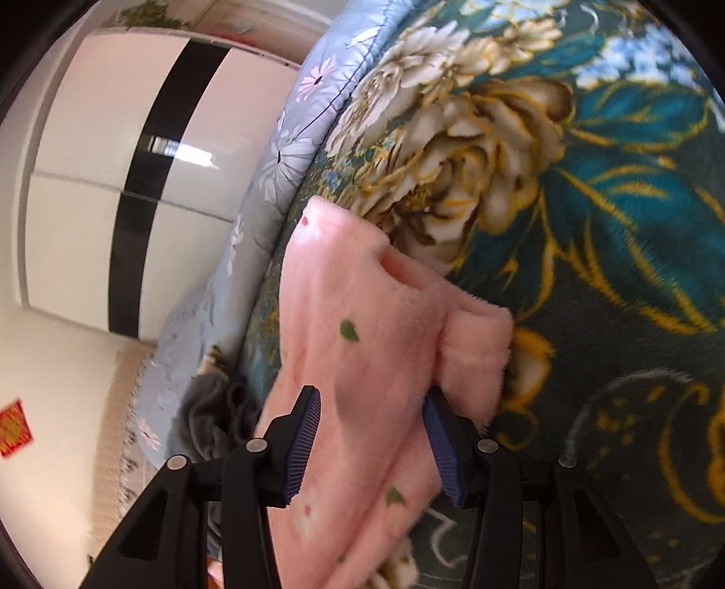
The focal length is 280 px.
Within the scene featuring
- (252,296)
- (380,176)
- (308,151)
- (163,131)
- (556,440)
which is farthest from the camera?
(163,131)

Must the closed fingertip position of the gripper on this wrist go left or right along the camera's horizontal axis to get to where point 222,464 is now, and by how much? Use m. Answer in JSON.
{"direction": "left", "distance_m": 0.047}

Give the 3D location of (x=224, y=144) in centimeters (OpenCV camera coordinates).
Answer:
(-81.1, -99.5, 119.8)

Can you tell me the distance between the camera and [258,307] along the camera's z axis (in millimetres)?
501

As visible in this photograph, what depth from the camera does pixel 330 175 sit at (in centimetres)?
33.2

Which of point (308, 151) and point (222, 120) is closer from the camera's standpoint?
point (308, 151)

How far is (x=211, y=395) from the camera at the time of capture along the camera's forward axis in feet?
1.233

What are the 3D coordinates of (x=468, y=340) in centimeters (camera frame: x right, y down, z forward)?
(3.9, 0.8, 10.2)

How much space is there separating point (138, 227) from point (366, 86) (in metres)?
1.667

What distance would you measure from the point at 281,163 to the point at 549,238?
45.5 cm

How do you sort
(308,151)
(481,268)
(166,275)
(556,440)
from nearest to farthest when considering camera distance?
1. (556,440)
2. (481,268)
3. (308,151)
4. (166,275)

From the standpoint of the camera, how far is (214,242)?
1.502 m

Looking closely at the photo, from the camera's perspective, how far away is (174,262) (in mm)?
1437

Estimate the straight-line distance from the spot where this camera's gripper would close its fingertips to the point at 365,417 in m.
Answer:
0.013

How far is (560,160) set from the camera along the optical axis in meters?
0.089

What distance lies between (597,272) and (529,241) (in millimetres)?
35

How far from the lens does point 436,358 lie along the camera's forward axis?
0.111m

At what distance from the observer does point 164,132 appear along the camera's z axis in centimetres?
97.7

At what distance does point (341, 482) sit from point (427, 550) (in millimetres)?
60

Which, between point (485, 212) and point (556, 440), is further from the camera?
point (485, 212)

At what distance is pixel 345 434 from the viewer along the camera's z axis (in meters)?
0.125

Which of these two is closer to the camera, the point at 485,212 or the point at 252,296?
the point at 485,212

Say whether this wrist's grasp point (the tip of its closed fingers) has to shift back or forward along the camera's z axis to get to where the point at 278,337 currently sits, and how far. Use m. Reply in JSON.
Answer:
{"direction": "forward", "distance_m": 0.232}

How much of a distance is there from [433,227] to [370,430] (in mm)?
116

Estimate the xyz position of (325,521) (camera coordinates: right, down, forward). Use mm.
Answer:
(-23, 113, 125)

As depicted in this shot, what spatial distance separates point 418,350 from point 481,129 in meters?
0.141

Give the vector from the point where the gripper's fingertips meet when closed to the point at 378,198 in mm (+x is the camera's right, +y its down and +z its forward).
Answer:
(8, -136, 84)
